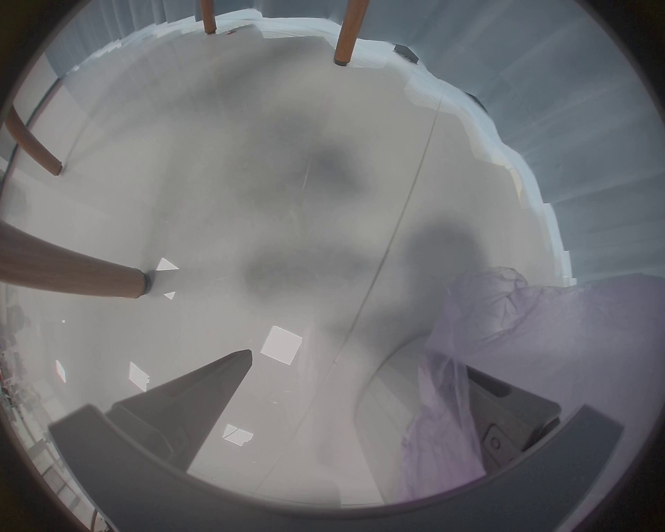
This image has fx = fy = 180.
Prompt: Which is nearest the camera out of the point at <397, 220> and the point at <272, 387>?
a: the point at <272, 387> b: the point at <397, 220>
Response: a

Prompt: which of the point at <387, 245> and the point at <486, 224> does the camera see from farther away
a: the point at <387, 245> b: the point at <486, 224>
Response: b

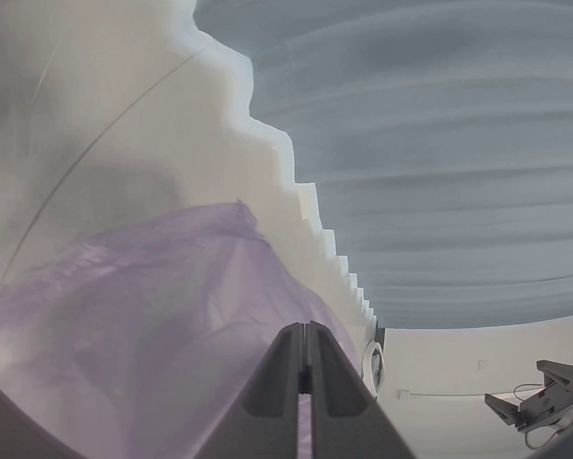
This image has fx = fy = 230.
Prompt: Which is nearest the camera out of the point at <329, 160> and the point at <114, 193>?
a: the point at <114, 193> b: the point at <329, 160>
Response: a

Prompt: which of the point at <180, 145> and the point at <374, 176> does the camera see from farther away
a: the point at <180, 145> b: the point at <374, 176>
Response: b

